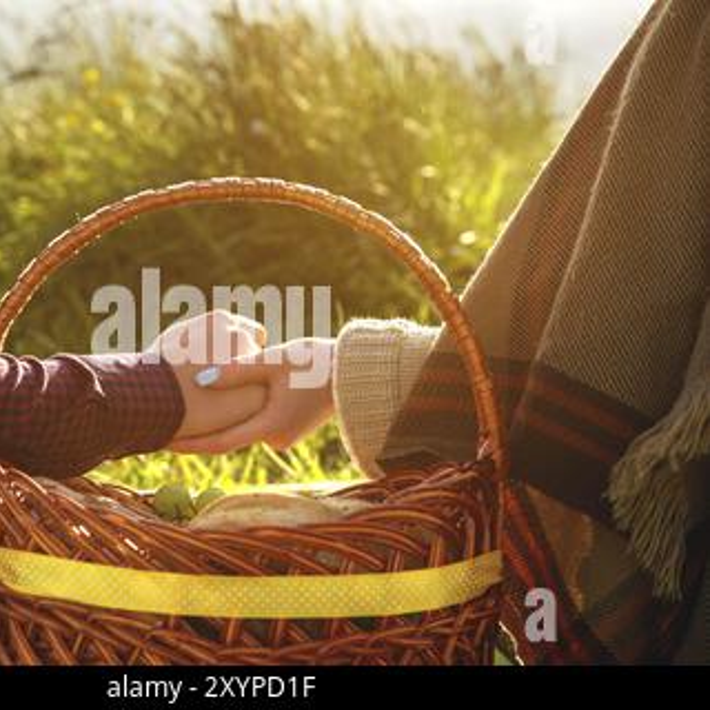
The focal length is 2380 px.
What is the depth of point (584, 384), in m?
1.838
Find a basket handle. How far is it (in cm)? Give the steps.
Pixel: (236, 196)
Opposite edges: (14, 285), (453, 293)
Span in the image = sqrt((453 - 14)^2 + (293 - 285)^2) = 439 px
True span: about 31.9 cm
Distance from the camera = focal length * true span / span in the image = 2380 * 31.9 / 439 = 172.9 cm
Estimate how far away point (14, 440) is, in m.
1.798
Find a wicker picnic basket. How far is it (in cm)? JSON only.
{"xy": [231, 577], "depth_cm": 164.7}
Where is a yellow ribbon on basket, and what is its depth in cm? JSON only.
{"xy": [238, 589], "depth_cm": 164.7}
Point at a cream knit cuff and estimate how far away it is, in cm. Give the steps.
Pixel: (376, 380)
Opposite edges: (353, 462), (391, 320)
Span in the image = sqrt((391 - 353)^2 + (462 - 320)^2) = 147 px
True span: about 12.2 cm
Distance from the camera = focal length * true span / span in the image = 2380 * 12.2 / 147 = 197.5 cm
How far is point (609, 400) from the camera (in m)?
1.832
